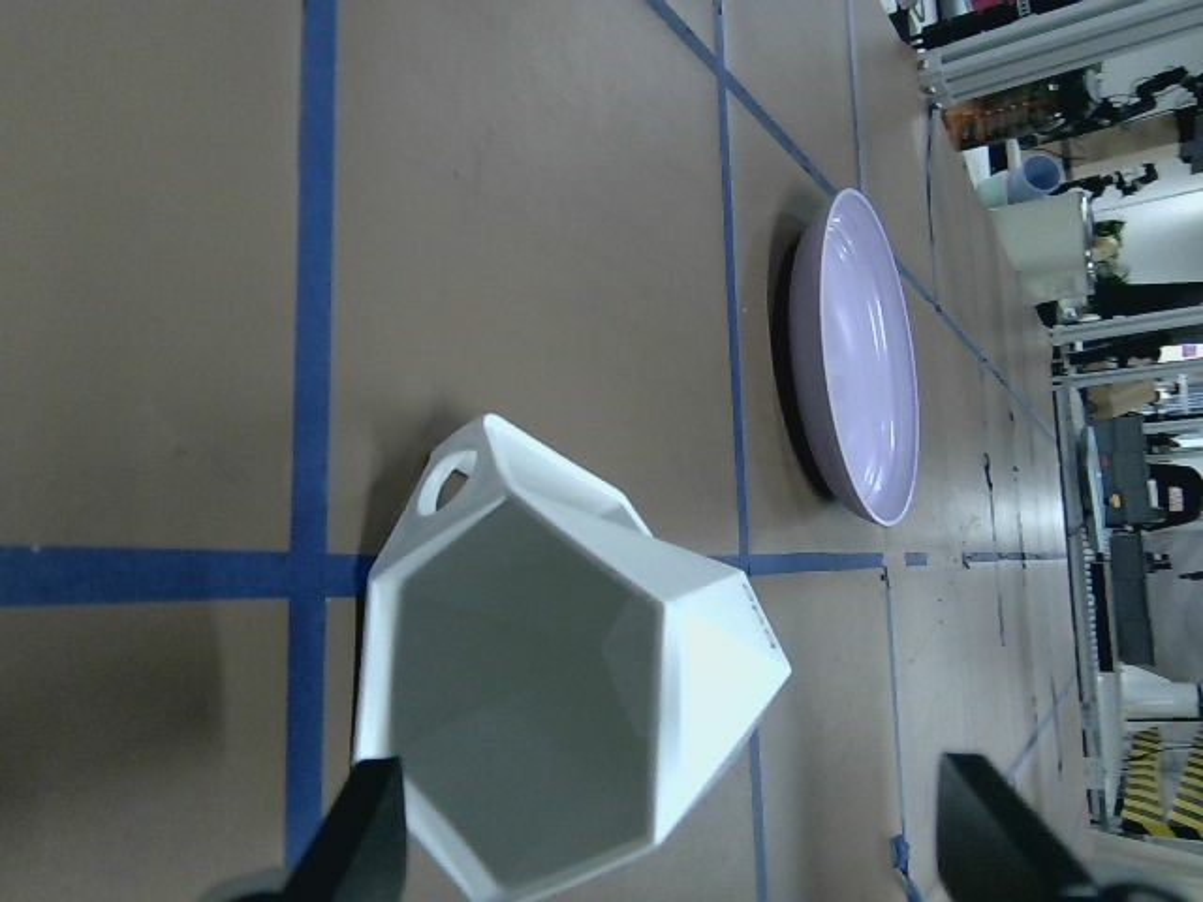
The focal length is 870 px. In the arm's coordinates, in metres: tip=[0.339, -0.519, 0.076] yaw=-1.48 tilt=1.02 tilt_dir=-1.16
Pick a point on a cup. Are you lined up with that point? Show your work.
Cup: at (564, 735)
Going straight down, the gripper lands at: (612, 759)
Error right in the image: about -0.001 m
Error up in the image: about 0.004 m
Image right, in the arm's axes = (cos(yaw), sin(yaw)) = (cos(-1.48), sin(-1.48)) = (0.091, -0.996)
Image up, in the arm's axes = (-sin(yaw), cos(yaw)) = (0.996, 0.091)
Move = error right * image right + error up * image up = -0.001 * (0.091, -0.996) + 0.004 * (0.996, 0.091) = (0.004, 0.001) m
Target = tip + move = (0.339, -0.519) + (0.004, 0.001) = (0.343, -0.518) m
Distance to move = sqrt(0.004^2 + 0.001^2) = 0.004 m
Lined up (within 0.02 m)? 0.004 < 0.02, so yes
